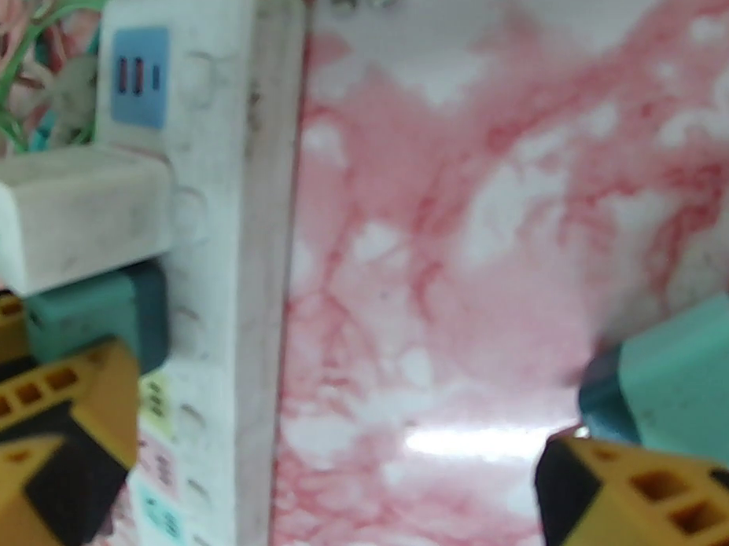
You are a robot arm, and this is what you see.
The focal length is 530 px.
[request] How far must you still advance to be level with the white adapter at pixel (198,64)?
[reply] ~3.7 inches
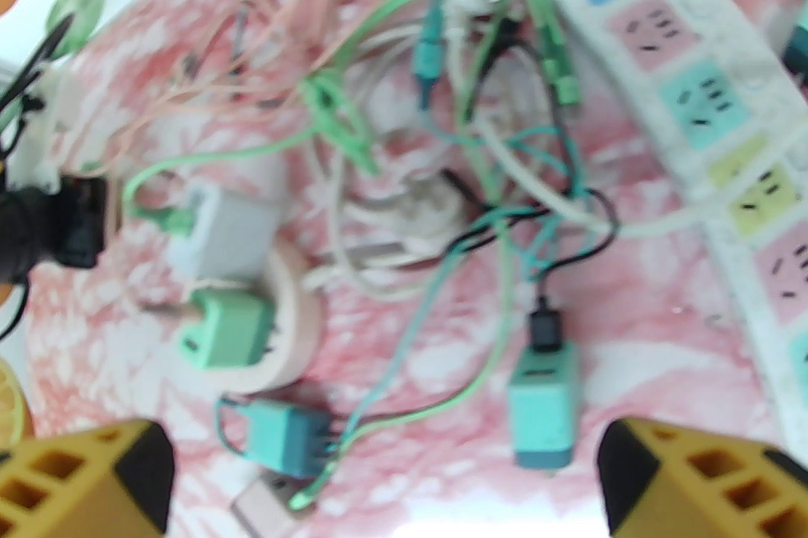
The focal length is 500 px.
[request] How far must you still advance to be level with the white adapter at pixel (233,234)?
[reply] ~6.4 inches
